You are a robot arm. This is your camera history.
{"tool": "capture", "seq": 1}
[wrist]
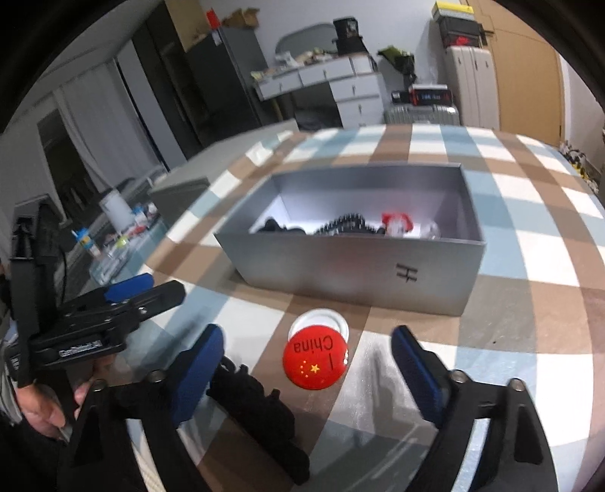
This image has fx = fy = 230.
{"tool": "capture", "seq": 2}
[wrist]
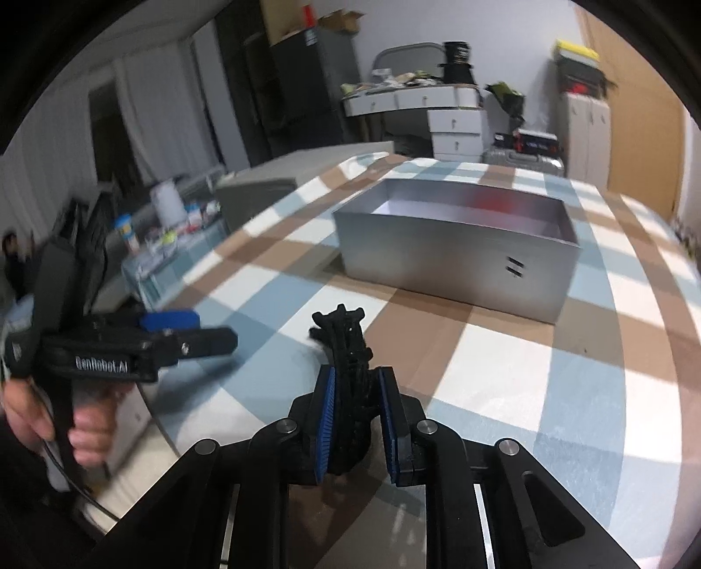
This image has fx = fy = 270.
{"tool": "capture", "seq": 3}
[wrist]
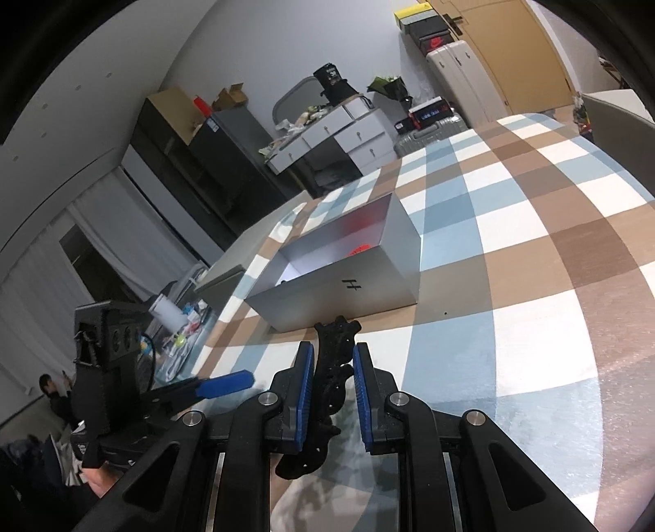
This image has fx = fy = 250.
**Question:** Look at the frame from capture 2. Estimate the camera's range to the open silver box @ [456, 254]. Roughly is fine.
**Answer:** about 7 in

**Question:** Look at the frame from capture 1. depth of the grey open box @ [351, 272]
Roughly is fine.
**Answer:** about 6 in

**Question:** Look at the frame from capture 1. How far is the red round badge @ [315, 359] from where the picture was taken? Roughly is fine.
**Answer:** about 5 in

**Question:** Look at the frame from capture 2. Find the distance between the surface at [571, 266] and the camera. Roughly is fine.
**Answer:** about 5 in

